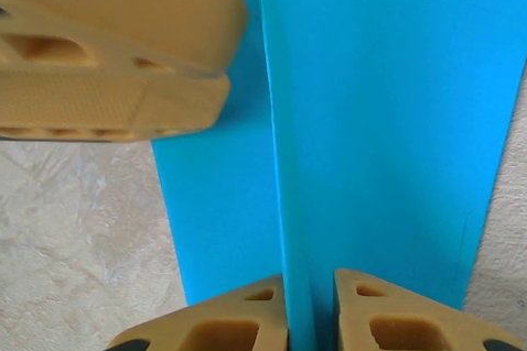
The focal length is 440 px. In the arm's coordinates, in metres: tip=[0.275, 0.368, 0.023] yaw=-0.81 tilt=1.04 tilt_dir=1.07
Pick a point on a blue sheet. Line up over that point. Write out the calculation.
Blue sheet: at (396, 10)
Spot straight below the gripper: (320, 292)
Gap right in the picture ≈ 0.023 m
Gap up in the picture ≈ 0.075 m
Picture right, in the arm's axes = (cos(yaw), sin(yaw)) = (cos(-0.81), sin(-0.81)) = (0.689, -0.724)
Picture up, in the arm's axes = (-sin(yaw), cos(yaw)) = (0.724, 0.689)
Move = gap right · picture right + gap up · picture up = 0.023 · (0.689, -0.724) + 0.075 · (0.724, 0.689) = (0.070, 0.035) m
New position = tip + move = (0.275, 0.368) + (0.070, 0.035) = (0.345, 0.403) m
Distance to move = √(0.070² + 0.035²) = 0.078 m
Lined up already (within 0.02 m)? 0.078 ≥ 0.02, so no
